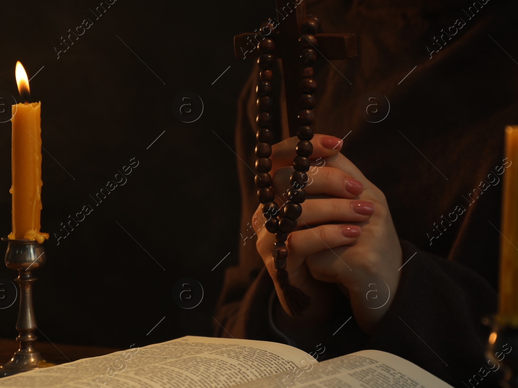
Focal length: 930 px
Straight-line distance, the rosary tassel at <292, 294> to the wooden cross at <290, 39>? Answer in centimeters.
Roughly 19.5 centimeters.
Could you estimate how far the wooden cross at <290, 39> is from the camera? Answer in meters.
Roughly 0.694 meters.
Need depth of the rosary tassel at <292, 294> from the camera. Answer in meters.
Roughly 0.719 meters.
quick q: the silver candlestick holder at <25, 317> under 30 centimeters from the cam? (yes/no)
No.
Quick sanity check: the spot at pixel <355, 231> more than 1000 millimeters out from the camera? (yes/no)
No.
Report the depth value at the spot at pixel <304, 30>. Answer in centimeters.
Roughly 68.8 centimeters.
